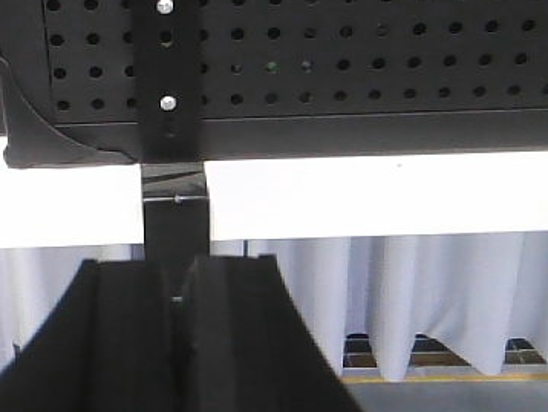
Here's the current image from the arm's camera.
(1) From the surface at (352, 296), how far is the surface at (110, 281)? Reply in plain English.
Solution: Best guess: 129.5 cm.
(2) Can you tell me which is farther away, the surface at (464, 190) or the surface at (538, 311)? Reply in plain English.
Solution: The surface at (538, 311) is deeper.
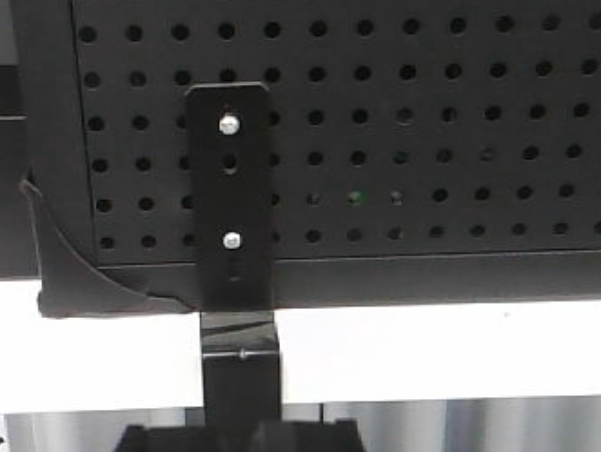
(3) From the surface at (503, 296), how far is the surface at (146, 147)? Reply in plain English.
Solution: Best guess: 15.6 cm.
